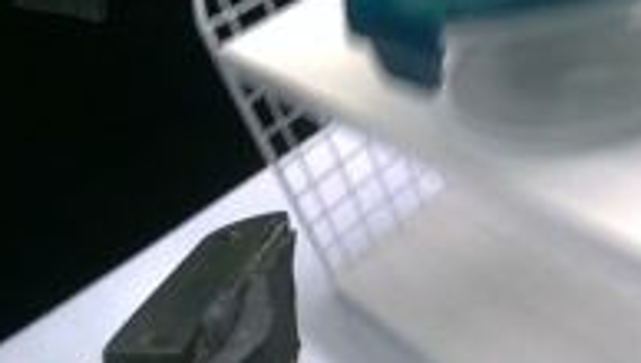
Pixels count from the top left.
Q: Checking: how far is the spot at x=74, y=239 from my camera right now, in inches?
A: 46.3 inches
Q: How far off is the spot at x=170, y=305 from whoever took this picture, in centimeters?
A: 8.5 centimeters
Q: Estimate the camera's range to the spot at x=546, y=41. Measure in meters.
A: 0.226 meters
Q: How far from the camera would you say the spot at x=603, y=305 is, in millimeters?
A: 413 millimeters
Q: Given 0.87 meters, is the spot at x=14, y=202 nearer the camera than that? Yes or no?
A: no
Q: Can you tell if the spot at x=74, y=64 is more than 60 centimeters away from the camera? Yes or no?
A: yes
